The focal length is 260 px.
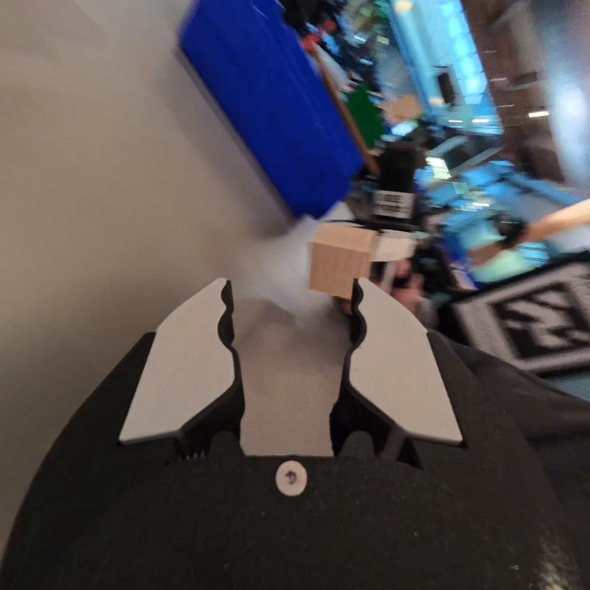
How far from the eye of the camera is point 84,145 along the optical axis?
0.19 metres

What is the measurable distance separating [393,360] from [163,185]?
0.24m

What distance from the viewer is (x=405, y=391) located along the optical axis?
0.227 ft

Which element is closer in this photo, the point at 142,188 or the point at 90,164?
the point at 90,164

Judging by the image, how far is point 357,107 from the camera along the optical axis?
1.46 metres

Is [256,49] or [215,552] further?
[256,49]

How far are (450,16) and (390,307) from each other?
7.01 metres

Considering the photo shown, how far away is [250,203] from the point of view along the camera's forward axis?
332 millimetres

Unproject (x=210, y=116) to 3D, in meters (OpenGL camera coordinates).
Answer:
(-0.107, 0.227, -0.333)

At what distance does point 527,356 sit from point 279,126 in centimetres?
71.5

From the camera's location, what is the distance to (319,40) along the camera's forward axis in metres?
2.22

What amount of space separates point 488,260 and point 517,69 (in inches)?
184.89

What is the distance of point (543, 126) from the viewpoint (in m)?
4.34

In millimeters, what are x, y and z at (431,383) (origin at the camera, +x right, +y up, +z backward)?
(38, -25, -71)

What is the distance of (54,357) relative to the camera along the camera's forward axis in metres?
0.13

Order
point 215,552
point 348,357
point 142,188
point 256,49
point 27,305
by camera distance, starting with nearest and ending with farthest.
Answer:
point 215,552, point 348,357, point 27,305, point 142,188, point 256,49

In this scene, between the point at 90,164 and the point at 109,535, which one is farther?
the point at 90,164

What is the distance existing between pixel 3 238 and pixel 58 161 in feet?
0.22

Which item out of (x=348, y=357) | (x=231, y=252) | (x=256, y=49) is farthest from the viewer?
(x=256, y=49)

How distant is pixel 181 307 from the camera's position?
0.336ft

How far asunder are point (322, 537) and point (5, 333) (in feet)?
0.54

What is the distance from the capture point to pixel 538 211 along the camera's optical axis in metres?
4.44

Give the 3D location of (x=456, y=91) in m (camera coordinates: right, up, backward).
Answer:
(1.293, 1.616, -2.081)
